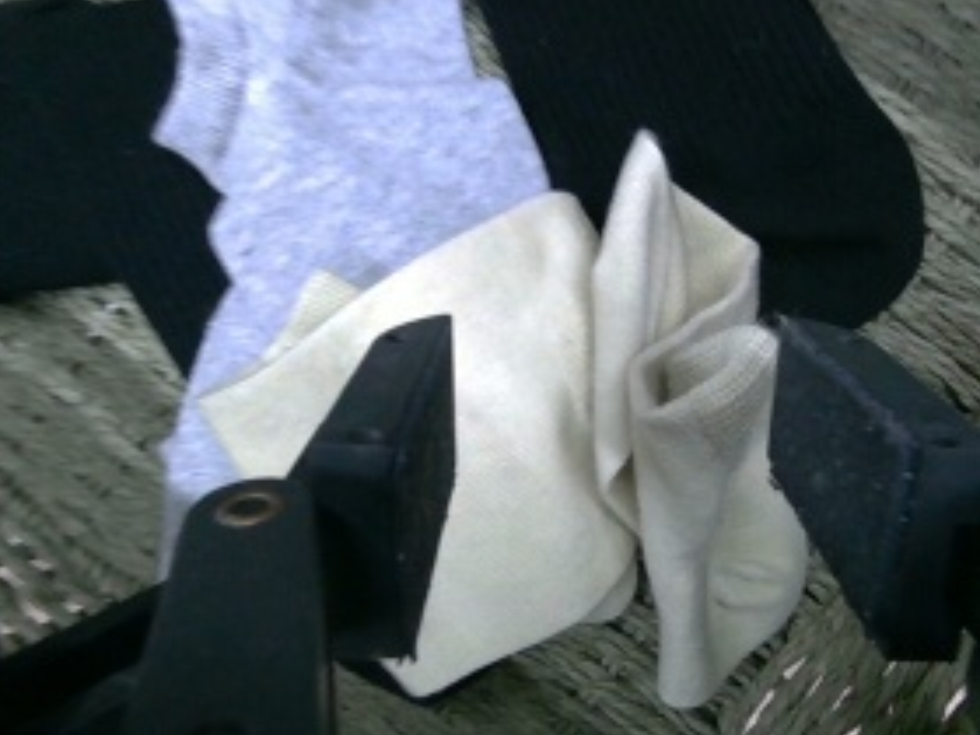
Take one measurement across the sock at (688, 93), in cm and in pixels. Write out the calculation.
Real size ~ 7.3 cm
Endpoints: (550, 177), (814, 17)
Size in pixels = sqrt((814 - 550)**2 + (177 - 17)**2) = 309 px
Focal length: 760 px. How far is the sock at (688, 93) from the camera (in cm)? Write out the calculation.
Distance = focal length * real size / size in pixels = 760 * 7.3 / 309 = 18.0 cm
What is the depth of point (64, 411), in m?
0.194
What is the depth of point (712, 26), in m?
0.179
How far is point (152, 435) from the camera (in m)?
0.192
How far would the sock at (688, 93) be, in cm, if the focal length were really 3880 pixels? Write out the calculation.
Distance = focal length * real size / size in pixels = 3880 * 7.3 / 309 = 91.7 cm
